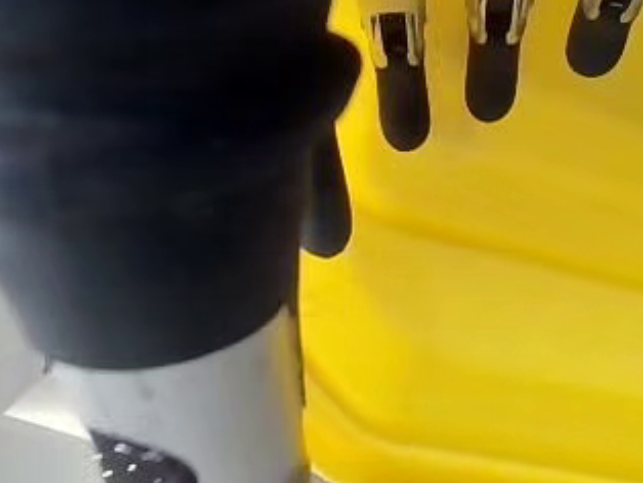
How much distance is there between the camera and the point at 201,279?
0.176ft

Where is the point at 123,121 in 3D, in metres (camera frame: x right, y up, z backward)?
(-0.014, 0.009, -0.048)

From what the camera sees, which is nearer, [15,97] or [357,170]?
[15,97]

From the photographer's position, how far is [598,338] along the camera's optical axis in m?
0.226

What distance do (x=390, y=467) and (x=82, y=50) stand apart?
0.679 ft

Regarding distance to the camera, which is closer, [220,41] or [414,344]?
[220,41]

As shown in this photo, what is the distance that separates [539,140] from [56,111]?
0.163 metres

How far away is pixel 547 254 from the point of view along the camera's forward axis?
0.683ft

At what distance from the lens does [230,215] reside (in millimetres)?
53

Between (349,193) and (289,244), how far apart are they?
125 mm

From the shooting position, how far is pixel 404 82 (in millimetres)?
145

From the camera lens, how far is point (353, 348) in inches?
8.59

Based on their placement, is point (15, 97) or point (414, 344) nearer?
point (15, 97)

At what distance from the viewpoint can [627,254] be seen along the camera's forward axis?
0.209 m

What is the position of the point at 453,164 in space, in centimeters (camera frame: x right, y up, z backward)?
(4.1, 2.4, -18.7)

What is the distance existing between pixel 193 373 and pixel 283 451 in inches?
0.62

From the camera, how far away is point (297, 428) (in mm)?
68

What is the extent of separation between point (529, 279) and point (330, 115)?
17.4cm

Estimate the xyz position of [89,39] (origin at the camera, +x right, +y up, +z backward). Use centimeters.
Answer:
(-1.6, 1.4, -4.6)

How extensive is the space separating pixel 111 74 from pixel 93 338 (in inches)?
0.86

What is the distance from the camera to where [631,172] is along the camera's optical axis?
7.60 inches
